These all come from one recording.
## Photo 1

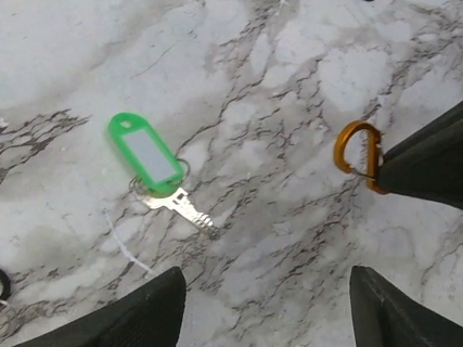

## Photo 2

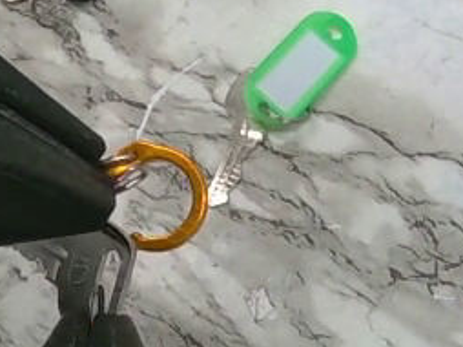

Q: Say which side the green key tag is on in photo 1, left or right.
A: left
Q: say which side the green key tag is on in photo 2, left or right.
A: right
